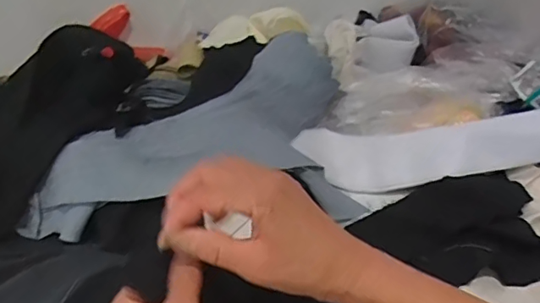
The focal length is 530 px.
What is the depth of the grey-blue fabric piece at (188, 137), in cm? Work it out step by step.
Endpoints: (17, 232), (366, 208)
Real size: about 37.5 cm
Apparent size = sqrt((366 - 17)^2 + (232 - 208)^2) = 350 px
Distance from the camera = focal length * real size / apparent size = 530 * 37.5 / 350 = 56.8 cm
